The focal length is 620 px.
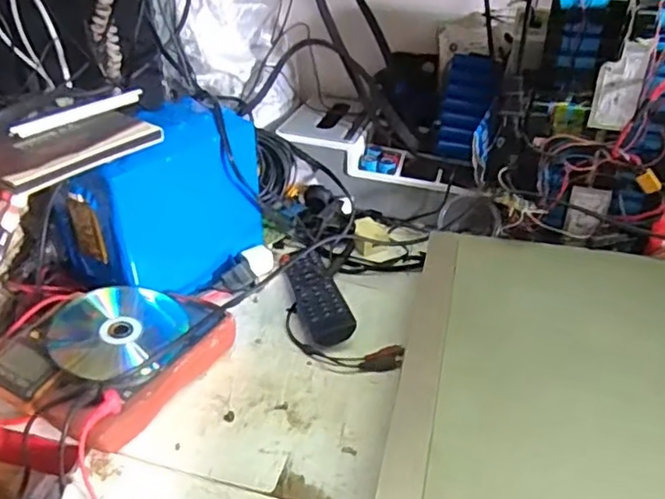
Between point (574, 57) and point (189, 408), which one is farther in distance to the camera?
point (574, 57)

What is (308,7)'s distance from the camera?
83.0 cm

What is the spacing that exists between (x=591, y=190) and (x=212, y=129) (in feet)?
1.293

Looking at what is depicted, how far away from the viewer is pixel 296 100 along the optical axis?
872 mm

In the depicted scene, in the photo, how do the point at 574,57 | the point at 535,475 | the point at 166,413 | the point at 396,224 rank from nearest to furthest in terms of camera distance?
the point at 535,475, the point at 166,413, the point at 574,57, the point at 396,224

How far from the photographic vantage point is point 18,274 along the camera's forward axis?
0.621m

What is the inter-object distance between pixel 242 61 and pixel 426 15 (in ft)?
0.813

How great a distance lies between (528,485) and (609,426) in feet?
0.289

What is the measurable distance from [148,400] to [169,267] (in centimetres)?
16.3

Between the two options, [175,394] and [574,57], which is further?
[574,57]

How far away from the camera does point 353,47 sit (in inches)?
32.52

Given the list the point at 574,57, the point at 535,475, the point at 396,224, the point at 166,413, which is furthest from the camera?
the point at 396,224

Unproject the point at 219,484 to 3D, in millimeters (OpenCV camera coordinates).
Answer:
(-86, 178, 469)

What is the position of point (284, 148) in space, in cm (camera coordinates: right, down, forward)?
(-6.0, -12.6, 77.2)

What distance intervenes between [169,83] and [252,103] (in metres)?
0.111

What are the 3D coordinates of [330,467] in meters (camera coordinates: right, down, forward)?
(-0.002, 0.169, 0.481)

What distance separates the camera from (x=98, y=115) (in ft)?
1.922

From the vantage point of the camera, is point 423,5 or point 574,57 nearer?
point 574,57

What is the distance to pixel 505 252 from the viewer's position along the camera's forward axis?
2.101 feet

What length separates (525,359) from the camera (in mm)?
516

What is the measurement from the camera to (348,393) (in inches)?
21.49

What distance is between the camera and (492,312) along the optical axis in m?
0.566

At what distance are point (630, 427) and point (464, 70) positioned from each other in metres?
0.466
